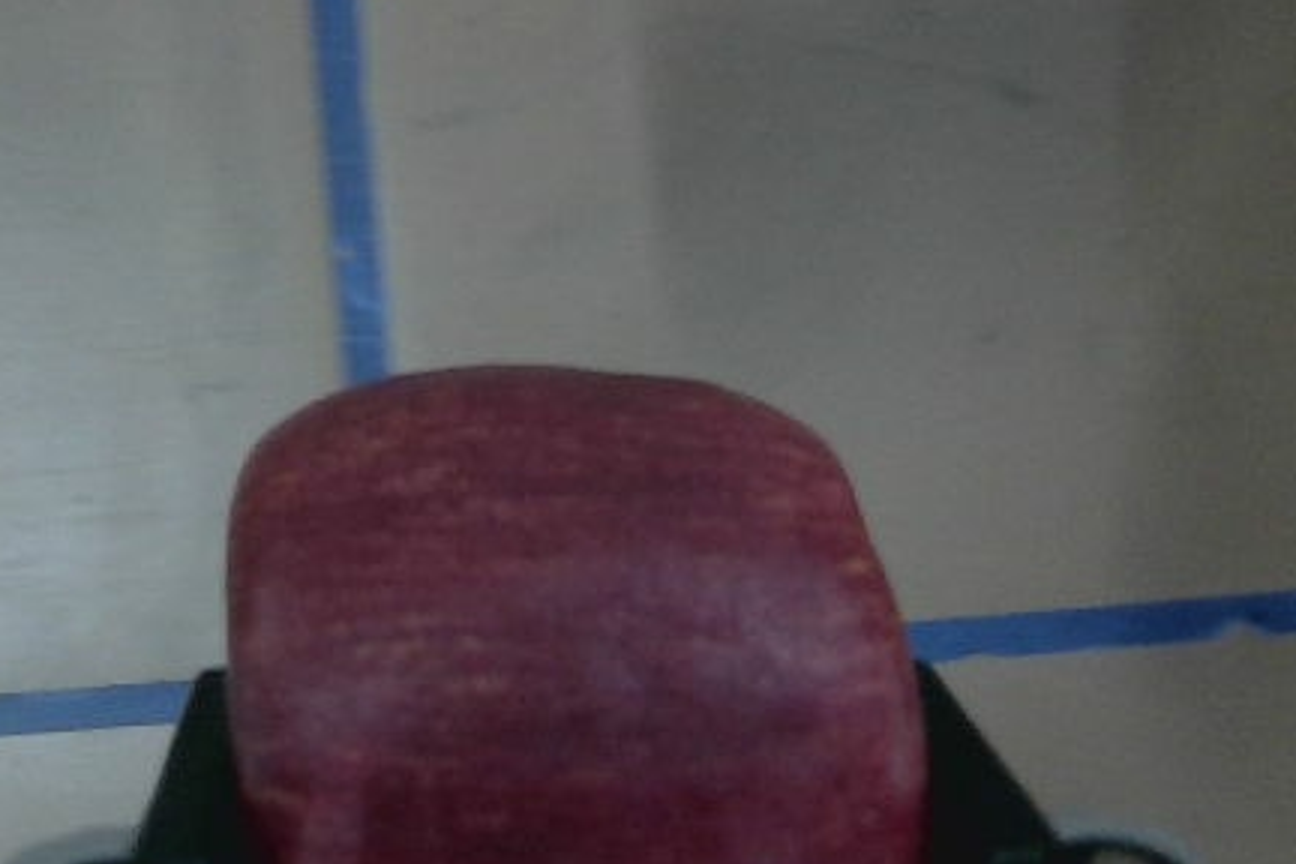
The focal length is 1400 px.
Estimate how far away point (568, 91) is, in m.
0.273
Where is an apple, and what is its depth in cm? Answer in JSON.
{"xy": [568, 691], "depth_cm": 13.8}
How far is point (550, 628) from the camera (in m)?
0.140
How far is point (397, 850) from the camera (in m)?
0.134
